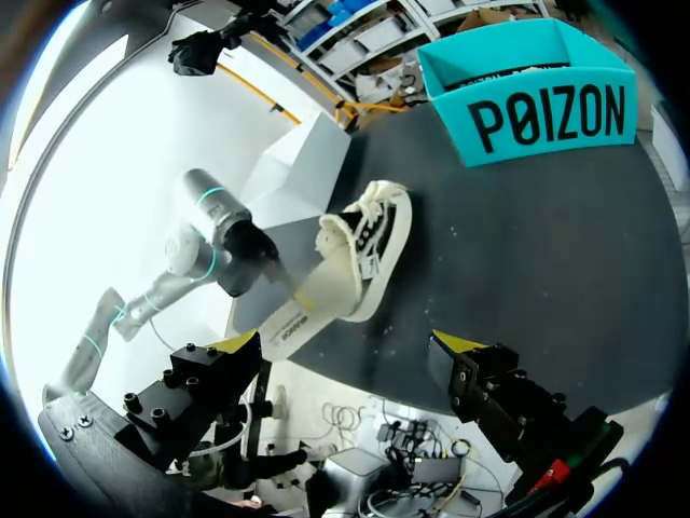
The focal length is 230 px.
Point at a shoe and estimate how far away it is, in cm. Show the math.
Location: (372, 226)
Edges: (320, 230), (396, 262)
Apparent span = sqrt((396 - 320)^2 + (262 - 230)^2) = 82 px
True span ≈ 13.5 cm
Depth = focal length * true span / apparent span = 230 * 13.5 / 82 = 37.9 cm
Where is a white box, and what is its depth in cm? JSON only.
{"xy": [336, 59], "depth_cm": 161.1}
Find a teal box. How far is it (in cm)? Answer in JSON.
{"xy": [519, 123], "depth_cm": 21.8}
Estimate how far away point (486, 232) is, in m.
0.287
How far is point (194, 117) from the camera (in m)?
1.254
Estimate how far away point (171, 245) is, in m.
0.337
